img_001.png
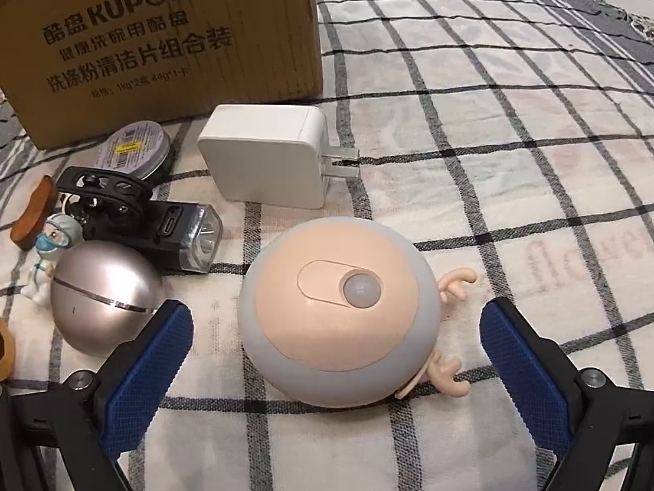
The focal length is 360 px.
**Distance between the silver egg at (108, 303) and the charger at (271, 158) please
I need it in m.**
around 0.088 m

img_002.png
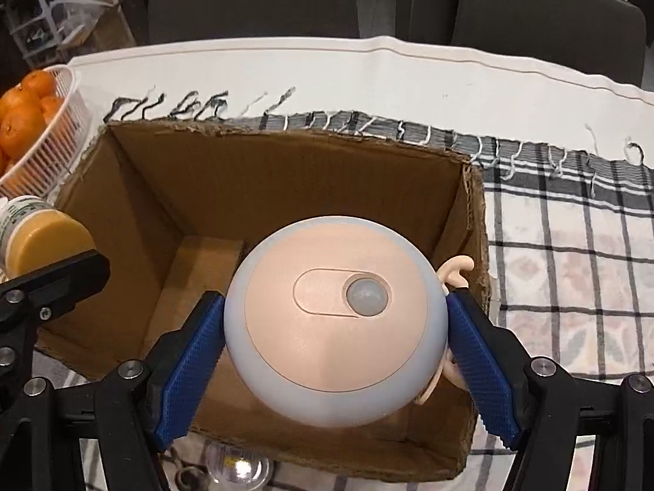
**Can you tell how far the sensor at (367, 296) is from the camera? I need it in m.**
around 0.097 m

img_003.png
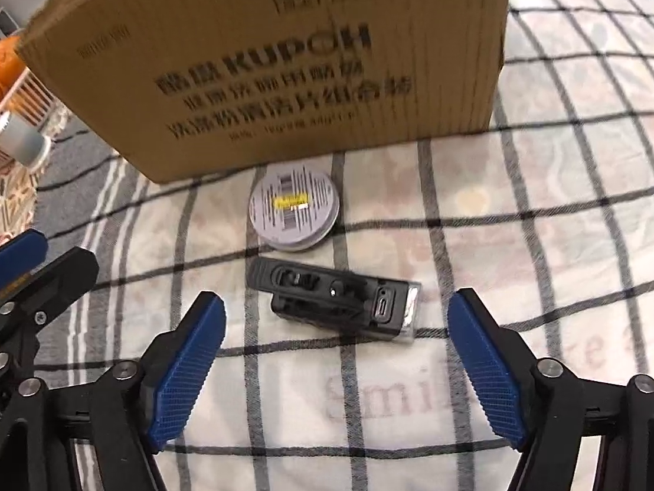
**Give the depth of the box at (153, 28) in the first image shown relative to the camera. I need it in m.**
around 0.164 m

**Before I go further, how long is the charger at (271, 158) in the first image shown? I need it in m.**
around 0.075 m

